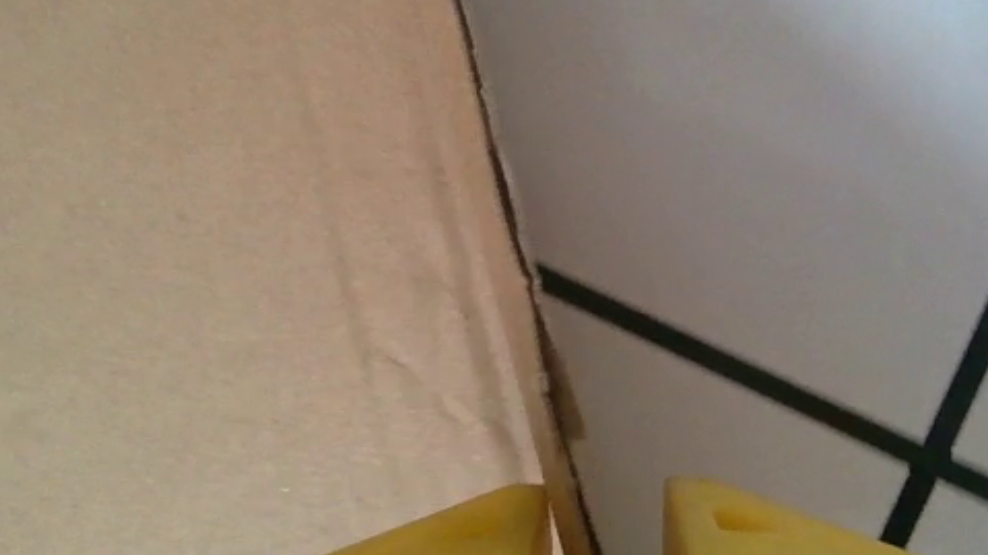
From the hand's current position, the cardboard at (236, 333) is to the left.
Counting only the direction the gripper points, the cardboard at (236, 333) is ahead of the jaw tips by 5 cm.
